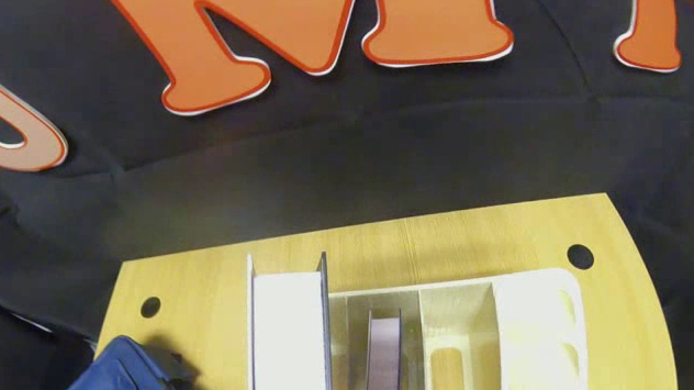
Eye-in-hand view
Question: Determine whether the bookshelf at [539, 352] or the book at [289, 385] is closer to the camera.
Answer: book

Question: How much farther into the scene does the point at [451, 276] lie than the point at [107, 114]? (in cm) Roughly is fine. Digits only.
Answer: 24

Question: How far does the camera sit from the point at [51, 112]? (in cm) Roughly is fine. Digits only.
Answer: 29

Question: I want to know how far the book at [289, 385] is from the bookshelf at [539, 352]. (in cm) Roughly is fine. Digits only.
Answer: 32

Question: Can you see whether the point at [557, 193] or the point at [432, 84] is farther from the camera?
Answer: point at [557, 193]

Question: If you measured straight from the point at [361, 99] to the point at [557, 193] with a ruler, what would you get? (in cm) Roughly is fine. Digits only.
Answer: 46

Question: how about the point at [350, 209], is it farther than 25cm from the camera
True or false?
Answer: true

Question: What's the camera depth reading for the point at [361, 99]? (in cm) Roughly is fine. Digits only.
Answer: 37

